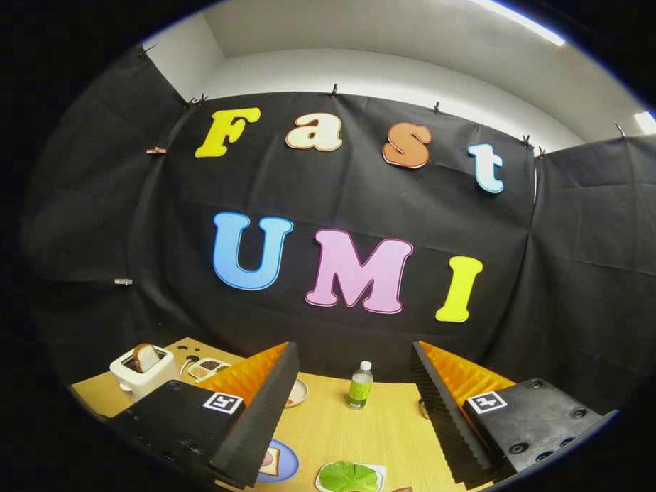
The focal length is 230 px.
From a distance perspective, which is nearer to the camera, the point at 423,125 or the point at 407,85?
the point at 423,125

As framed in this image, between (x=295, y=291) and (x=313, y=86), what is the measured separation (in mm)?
1145

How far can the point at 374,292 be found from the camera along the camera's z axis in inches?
31.49

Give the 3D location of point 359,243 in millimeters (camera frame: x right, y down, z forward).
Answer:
(111, -12, 817)

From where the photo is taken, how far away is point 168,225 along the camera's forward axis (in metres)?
0.906

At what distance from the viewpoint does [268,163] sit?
0.865 meters

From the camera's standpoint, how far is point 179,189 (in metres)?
0.909

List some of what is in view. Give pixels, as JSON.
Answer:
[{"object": "white tray", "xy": [380, 472]}, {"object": "toaster", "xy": [143, 377]}, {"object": "bread", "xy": [270, 466]}, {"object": "leafy greens", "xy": [348, 478]}]

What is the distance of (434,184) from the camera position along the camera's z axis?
802 mm

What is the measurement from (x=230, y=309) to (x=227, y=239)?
12.51 inches

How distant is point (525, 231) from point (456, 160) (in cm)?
48.7

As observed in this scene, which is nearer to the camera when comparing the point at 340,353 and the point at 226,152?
the point at 340,353

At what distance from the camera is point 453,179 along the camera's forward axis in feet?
2.615

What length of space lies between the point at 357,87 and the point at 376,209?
784 mm

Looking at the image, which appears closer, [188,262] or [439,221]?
[439,221]

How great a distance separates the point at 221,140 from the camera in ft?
2.986

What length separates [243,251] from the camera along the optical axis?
0.859 meters

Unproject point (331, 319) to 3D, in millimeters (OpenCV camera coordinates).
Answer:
(6, 309, 815)
